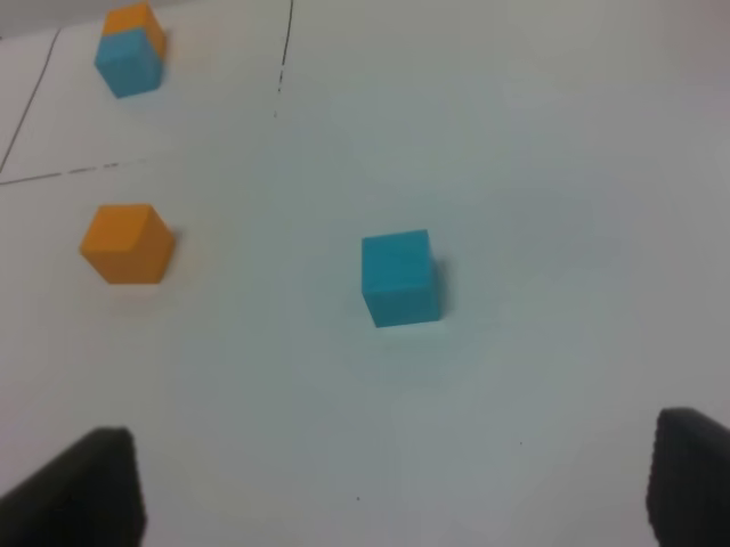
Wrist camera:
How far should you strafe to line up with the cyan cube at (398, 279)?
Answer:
Right by 17 millimetres
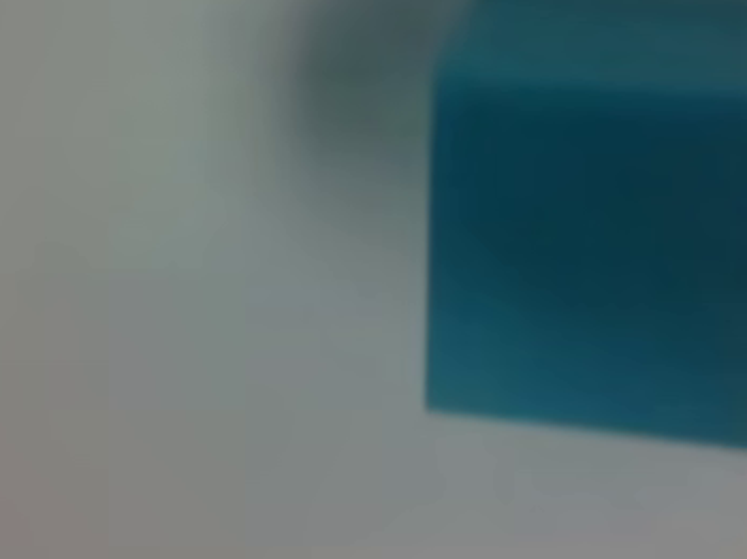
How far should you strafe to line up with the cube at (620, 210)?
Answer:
Right by 21 millimetres
